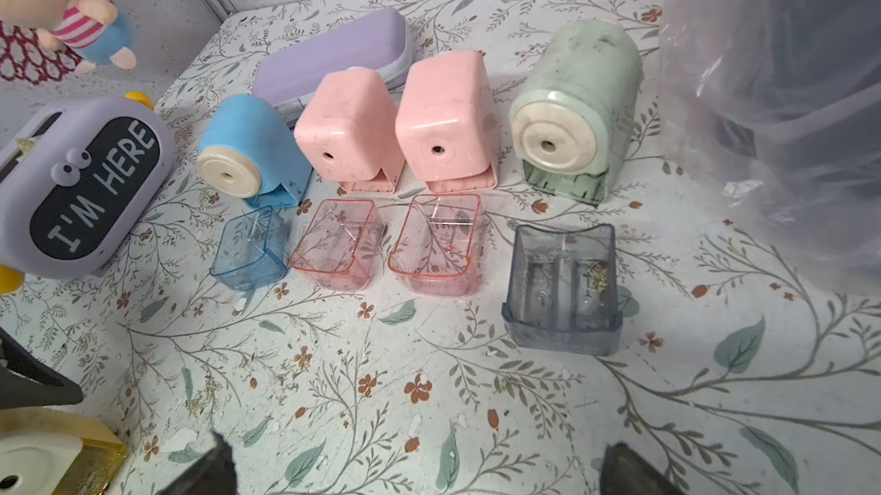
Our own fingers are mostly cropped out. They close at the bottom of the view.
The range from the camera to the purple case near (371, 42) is 37.2 centimeters.
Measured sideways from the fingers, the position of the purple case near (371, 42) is 5.2 centimeters left.
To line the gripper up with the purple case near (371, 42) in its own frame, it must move 9.3 centimeters up.
